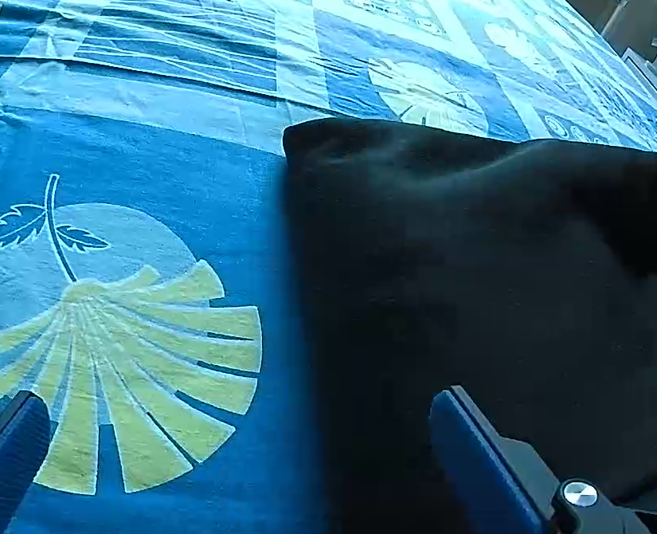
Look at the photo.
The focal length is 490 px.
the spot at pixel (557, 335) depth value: 8.3 inches.
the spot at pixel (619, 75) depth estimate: 34.4 inches.
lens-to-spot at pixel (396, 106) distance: 14.7 inches.
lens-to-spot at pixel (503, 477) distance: 3.4 inches.
